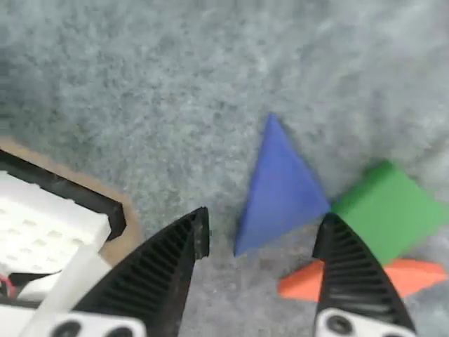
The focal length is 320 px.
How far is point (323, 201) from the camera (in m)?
0.133
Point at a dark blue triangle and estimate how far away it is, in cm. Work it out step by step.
Position in the image: (285, 198)
Endpoints: (251, 184), (329, 204)
Size in pixels = √((329 − 251)² + (204 − 184)²) = 81 px
Actual size ≈ 3.4 cm
Distance = focal length × actual size / size in pixels = 320 × 3.4 / 81 = 13.4 cm
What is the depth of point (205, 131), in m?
0.123
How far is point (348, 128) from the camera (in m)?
0.120
